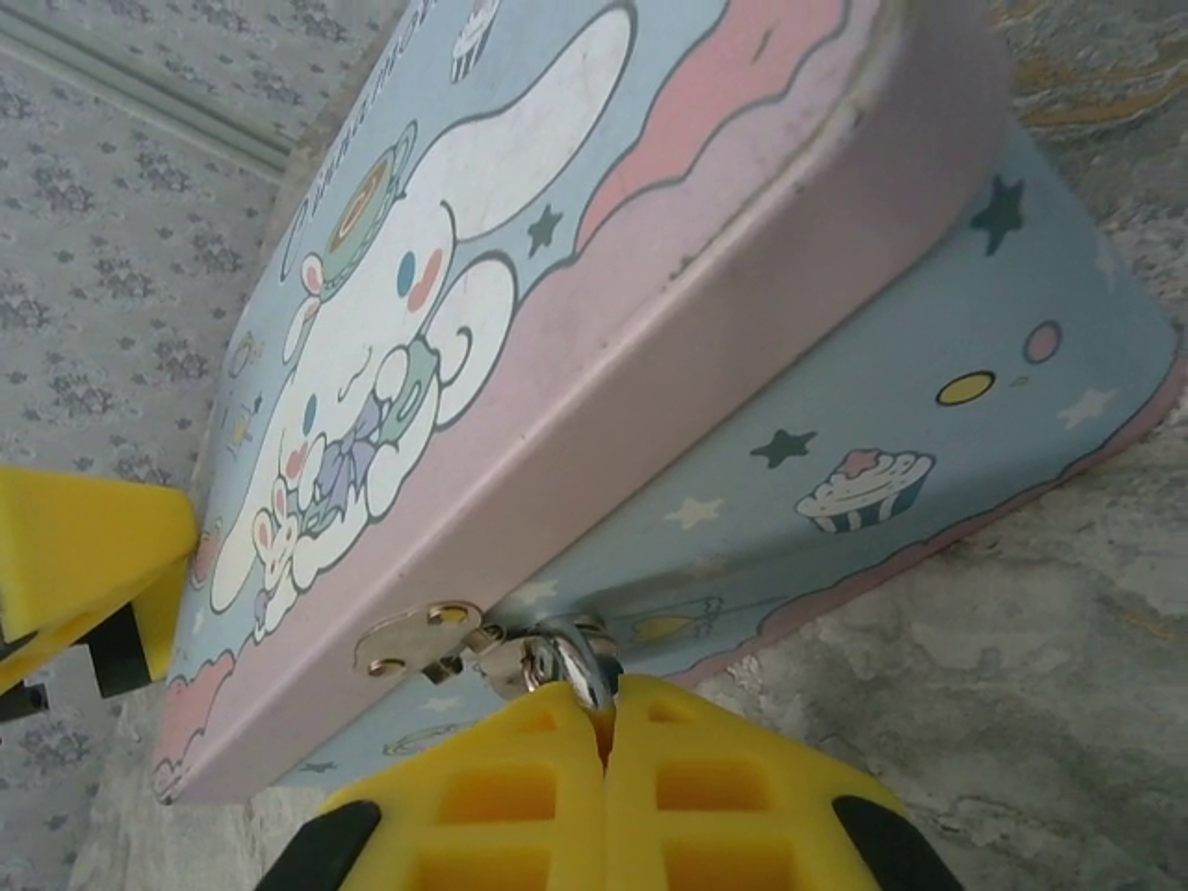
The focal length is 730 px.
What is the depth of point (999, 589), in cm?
10.2
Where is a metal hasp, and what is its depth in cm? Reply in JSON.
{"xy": [418, 641], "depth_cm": 9.4}
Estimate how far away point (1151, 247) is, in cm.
9.9
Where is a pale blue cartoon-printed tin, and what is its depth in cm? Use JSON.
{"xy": [613, 279], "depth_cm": 6.4}
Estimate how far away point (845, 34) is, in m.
0.050
